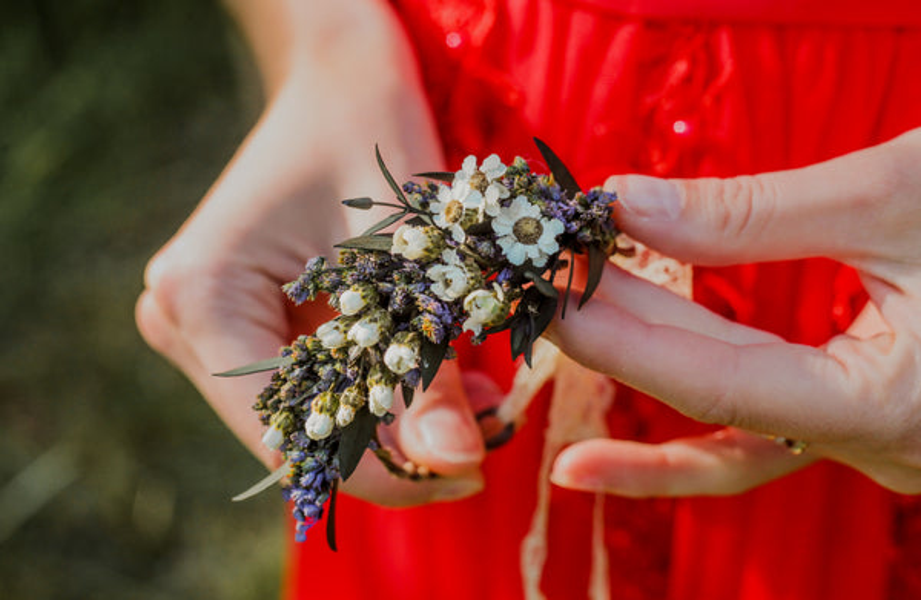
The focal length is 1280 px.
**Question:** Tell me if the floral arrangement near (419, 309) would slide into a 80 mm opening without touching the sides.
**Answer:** yes

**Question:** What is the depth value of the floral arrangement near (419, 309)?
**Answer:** The picture puts the floral arrangement near (419, 309) at a depth of 275 mm.

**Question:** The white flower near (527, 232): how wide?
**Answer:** To grasp the white flower near (527, 232), the gripper must open about 14 mm.

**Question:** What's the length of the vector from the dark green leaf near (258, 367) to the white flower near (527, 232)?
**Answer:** The Euclidean distance from the dark green leaf near (258, 367) to the white flower near (527, 232) measures 67 mm.

